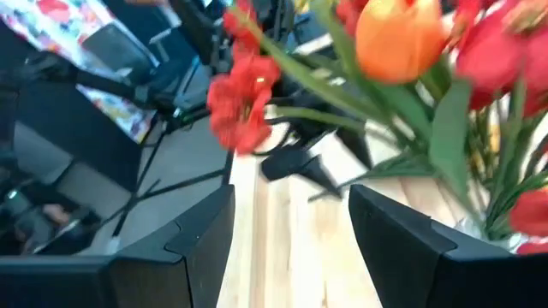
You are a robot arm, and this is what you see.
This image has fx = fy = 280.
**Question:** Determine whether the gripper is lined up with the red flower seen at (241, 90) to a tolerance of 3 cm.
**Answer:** no

